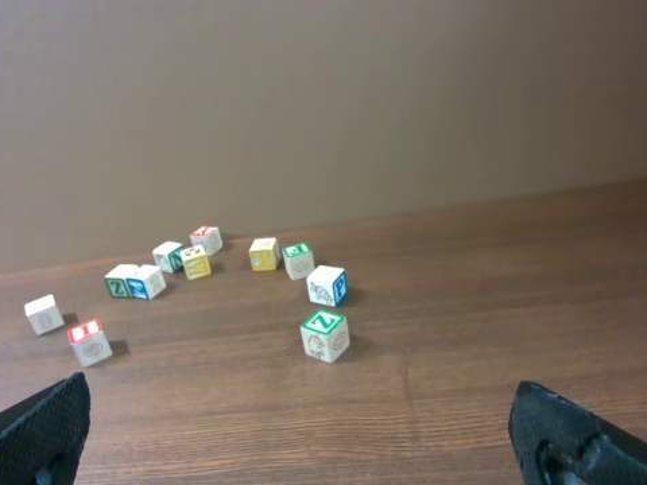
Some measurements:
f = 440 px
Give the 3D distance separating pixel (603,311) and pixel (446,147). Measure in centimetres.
28.9 centimetres
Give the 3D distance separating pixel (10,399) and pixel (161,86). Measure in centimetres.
38.7 centimetres
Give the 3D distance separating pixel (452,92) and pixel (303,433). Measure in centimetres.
44.9 centimetres
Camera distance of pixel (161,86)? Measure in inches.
21.4 inches
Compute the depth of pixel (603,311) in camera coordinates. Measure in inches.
15.3 inches
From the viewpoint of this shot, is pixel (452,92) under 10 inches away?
nope
